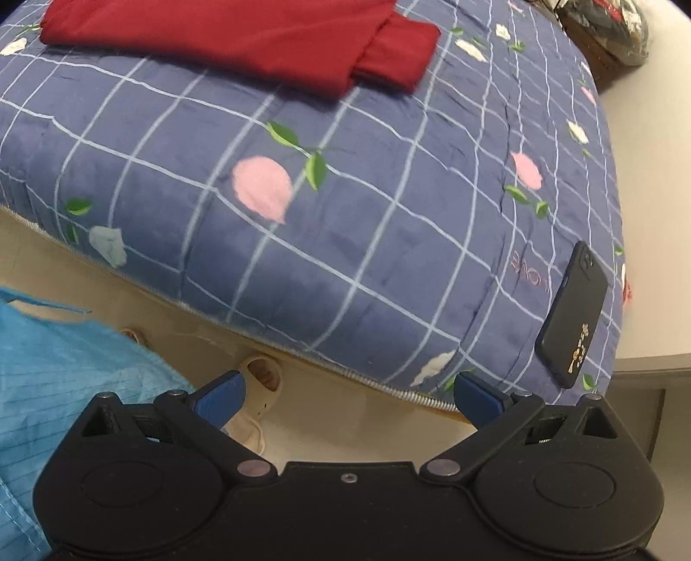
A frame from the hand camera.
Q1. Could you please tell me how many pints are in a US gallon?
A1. Eight pints

Q2. What is the distance between the camera and the black phone seen at x=572, y=321 (centimeters)?
A2. 28.3

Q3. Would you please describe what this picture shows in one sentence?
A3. A gripper is held above the edge of a blue quilt with a white grid and floral pattern, on which lie a folded red cloth and a black phone, with light-colored footwear on the floor below.

Q4. How far away from the viewer does the surface at x=182, y=151 sit (centimeters)?
A4. 19.7

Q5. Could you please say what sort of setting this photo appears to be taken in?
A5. Indoors, beside what looks like a bed

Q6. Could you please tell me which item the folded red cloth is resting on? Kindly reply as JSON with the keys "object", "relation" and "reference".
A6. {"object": "folded red cloth", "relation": "on", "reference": "blue floral quilt"}

